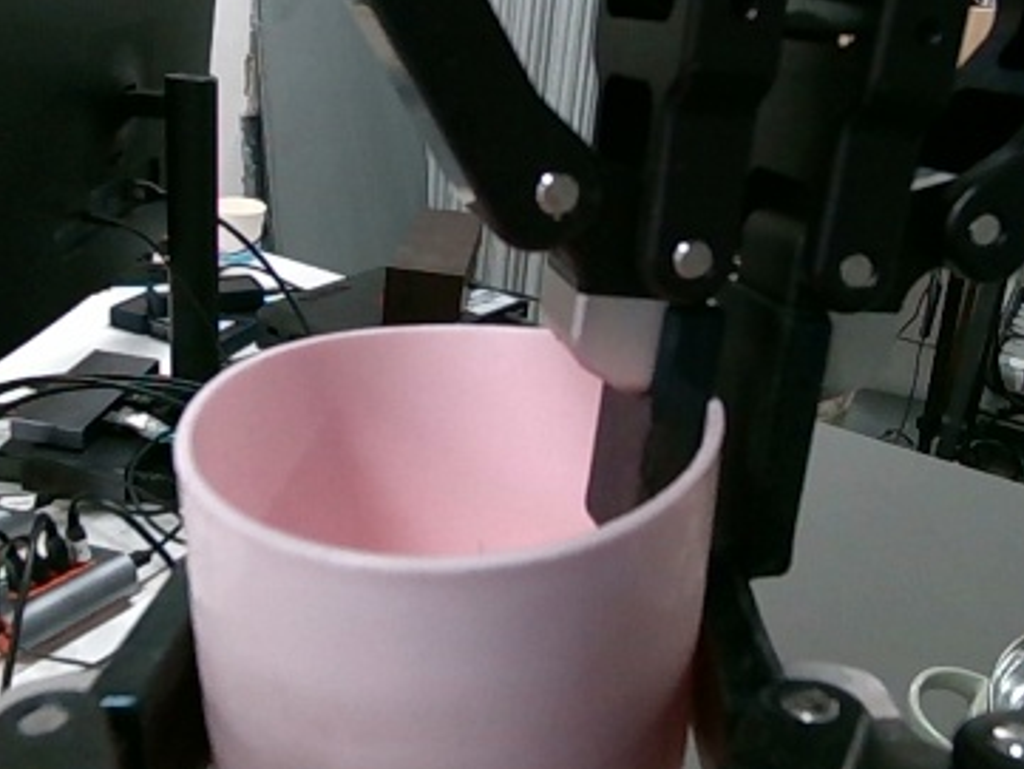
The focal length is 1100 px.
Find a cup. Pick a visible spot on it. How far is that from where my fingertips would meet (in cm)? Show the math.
Where the fingertips would meet: at (462, 648), depth ≈ 16.4 cm
Cup: at (438, 651), depth ≈ 10.1 cm
Ahead = object depth - fingertip depth = 10.1 - 16.4 = -6.3 cm
Right of the fingertips ≈ 0.2 cm
Down from the fingertips ≈ -2.4 cm
Straight-line distance = √(ahead² + right² + down²) = √((-6.3)² + 0.2² + (-2.4)²) = 6.7 cm
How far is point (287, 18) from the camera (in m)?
2.190
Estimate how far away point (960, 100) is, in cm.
16.1
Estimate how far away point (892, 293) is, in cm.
14.8
